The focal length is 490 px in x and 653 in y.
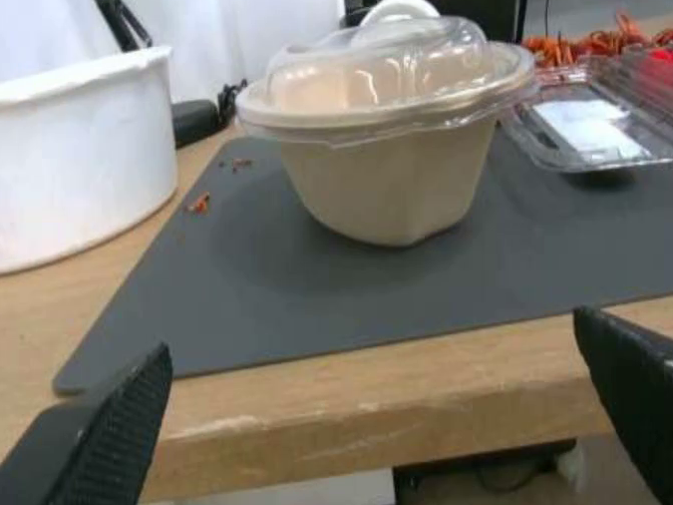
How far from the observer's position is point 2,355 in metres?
0.262

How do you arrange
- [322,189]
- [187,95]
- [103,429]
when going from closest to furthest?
1. [103,429]
2. [322,189]
3. [187,95]

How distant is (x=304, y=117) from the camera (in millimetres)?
227

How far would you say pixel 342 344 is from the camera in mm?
209

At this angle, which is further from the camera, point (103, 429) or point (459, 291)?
point (459, 291)

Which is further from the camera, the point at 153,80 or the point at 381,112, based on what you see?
the point at 153,80

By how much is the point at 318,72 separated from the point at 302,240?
82 mm

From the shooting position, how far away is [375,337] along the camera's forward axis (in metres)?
0.209

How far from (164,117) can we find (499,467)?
40.35 inches

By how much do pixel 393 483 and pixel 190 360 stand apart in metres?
0.907

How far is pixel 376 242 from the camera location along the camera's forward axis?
27.0 cm

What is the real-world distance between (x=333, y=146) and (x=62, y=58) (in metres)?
0.726

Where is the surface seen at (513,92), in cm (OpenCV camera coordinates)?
(7.7, -5.2, 21.7)

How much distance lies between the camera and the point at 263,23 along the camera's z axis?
28.70 inches

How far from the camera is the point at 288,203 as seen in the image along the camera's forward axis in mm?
366

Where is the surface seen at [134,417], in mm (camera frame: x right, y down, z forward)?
(-42, 26, 98)

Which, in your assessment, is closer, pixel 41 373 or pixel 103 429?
pixel 103 429

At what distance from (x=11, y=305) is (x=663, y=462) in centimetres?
35.4

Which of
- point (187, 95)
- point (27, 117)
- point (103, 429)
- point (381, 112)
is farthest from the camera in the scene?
point (187, 95)

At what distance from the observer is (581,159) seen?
25.9cm

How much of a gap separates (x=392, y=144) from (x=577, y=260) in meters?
0.096

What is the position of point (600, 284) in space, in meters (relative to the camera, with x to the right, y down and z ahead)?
(0.114, 0.011, 0.210)

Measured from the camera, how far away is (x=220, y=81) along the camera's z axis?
0.784 m
